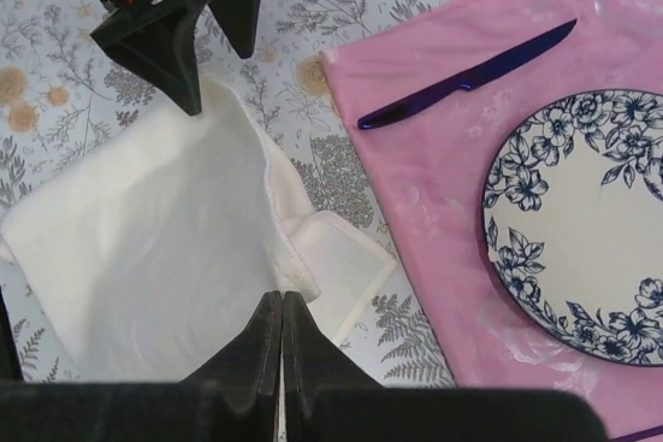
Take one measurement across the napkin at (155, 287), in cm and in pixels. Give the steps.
Real size ≈ 23.1 cm
Edge pixels: (68, 349), (301, 185)
Apparent size = √((301 - 68)² + (349 - 185)²) = 285 px
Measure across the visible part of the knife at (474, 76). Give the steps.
Real size ≈ 20.2 cm
Edge pixels: (363, 128), (569, 33)
Apparent size = √((569 - 363)² + (128 - 33)²) = 227 px
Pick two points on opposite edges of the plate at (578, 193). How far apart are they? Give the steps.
Real size ≈ 20.1 cm
Edge pixels: (577, 94), (577, 348)
Apparent size = 348 - 94 = 254 px
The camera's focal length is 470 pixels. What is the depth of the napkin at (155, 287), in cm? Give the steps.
Distance from the camera = focal length · real size / apparent size = 470 · 23.1 / 285 = 38.1 cm
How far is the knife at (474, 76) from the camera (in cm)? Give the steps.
Distance from the camera = focal length · real size / apparent size = 470 · 20.2 / 227 = 41.8 cm
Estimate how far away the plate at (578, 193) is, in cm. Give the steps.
Distance from the camera = focal length · real size / apparent size = 470 · 20.1 / 254 = 37.2 cm
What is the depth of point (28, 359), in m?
0.400
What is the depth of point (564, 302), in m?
0.360
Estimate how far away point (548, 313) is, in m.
0.353
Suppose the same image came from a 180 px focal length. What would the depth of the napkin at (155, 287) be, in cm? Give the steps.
Distance from the camera = focal length · real size / apparent size = 180 · 23.1 / 285 = 14.6 cm
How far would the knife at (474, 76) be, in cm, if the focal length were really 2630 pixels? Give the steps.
Distance from the camera = focal length · real size / apparent size = 2630 · 20.2 / 227 = 234.0 cm
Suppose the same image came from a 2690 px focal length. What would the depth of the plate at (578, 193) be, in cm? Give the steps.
Distance from the camera = focal length · real size / apparent size = 2690 · 20.1 / 254 = 212.9 cm
